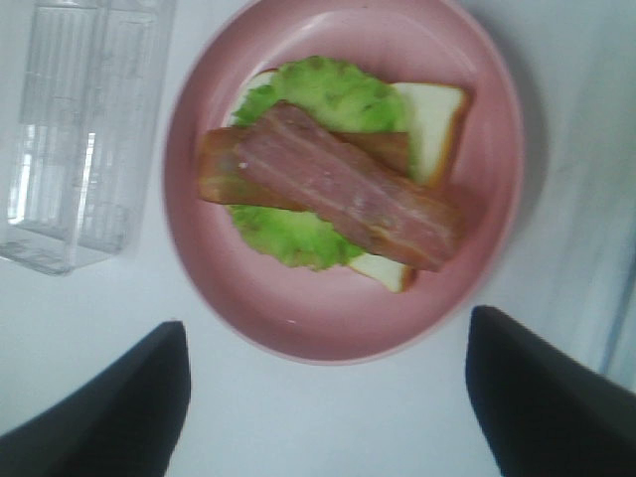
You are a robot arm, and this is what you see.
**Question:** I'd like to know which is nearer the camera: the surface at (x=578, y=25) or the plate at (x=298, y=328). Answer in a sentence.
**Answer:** For the surface at (x=578, y=25) versus the plate at (x=298, y=328), closer to the camera is the surface at (x=578, y=25).

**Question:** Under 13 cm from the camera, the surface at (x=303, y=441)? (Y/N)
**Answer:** N

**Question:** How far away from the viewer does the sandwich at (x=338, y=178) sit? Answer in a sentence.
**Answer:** In camera coordinates, the sandwich at (x=338, y=178) has a depth of 25.5 cm.

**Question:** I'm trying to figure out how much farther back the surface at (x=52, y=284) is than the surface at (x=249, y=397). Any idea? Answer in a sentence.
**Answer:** How much farther the surface at (x=52, y=284) is than the surface at (x=249, y=397) from the camera: 6.7 cm.

